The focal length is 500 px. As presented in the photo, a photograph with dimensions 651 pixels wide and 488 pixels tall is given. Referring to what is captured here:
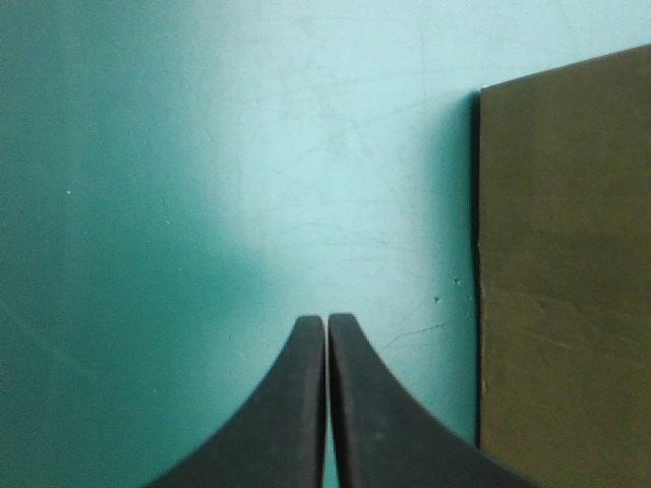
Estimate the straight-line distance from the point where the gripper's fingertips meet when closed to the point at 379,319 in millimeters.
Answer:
126

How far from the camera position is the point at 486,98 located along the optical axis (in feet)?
0.804

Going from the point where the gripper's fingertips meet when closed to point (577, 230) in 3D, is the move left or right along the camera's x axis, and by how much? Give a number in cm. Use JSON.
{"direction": "right", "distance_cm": 9.7}

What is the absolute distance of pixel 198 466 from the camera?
0.063 meters

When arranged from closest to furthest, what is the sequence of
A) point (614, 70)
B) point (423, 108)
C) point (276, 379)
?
1. point (276, 379)
2. point (614, 70)
3. point (423, 108)

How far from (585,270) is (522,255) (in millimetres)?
34

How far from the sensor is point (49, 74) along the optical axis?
0.674 ft

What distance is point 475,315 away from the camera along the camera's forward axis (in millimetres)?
254

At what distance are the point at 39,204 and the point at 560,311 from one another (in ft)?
0.708

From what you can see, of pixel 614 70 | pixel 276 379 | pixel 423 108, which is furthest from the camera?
pixel 423 108

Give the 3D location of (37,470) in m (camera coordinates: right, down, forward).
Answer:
(-0.116, 0.103, 0.207)

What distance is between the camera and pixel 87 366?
8.31 inches

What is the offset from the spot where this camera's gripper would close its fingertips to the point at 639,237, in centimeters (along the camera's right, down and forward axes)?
(10.6, -2.5, 5.2)

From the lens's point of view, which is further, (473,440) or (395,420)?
(473,440)

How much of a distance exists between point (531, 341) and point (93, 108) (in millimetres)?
212

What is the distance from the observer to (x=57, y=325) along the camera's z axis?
0.682 ft

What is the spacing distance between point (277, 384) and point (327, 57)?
181 millimetres

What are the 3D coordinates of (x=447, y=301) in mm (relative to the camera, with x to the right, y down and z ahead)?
(62, 41, 250)

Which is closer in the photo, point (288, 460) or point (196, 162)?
point (288, 460)

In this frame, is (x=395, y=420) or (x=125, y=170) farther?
(x=125, y=170)

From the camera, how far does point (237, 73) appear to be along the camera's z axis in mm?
224

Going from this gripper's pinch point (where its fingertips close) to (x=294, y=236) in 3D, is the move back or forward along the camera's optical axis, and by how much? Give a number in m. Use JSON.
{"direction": "forward", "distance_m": 0.112}

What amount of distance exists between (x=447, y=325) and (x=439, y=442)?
0.624 feet

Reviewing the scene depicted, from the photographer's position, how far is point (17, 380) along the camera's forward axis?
0.205 meters

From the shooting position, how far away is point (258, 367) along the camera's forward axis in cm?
22.9

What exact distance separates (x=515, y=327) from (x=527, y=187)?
65 millimetres

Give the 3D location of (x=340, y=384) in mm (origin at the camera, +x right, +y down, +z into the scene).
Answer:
(3, 29, 87)
